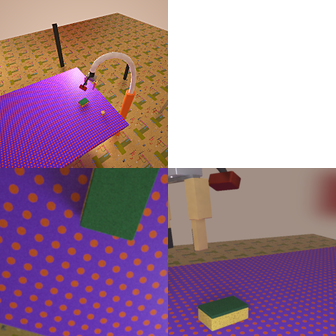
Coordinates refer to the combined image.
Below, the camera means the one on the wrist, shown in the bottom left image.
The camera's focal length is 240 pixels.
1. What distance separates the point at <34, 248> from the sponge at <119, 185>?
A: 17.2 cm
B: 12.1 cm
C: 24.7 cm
B: 12.1 cm
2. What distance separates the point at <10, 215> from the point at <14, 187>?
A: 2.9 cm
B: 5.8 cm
A: 2.9 cm
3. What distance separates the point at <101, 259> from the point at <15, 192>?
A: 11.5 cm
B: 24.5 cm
A: 11.5 cm
